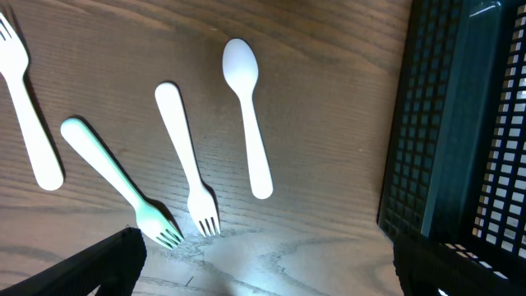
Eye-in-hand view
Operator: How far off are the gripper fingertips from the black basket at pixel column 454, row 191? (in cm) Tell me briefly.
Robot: The black basket sits 29.7 centimeters from the gripper's fingertips.
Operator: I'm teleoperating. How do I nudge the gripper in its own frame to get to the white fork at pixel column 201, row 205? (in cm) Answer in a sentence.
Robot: The gripper should go 6.4 centimeters to the left, 9.9 centimeters down and 14.7 centimeters forward.
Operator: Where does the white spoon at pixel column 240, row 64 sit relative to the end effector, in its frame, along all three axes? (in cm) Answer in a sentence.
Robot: For the jaws to reach the white spoon at pixel column 240, row 64, they need to travel 2.4 centimeters to the left, 3.2 centimeters up and 19.6 centimeters forward.
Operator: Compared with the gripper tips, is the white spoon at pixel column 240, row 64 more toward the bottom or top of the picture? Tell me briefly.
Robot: The white spoon at pixel column 240, row 64 is closer to the top edge than the gripper tips.
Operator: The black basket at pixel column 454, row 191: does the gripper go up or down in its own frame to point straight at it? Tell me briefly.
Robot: You'd move down.
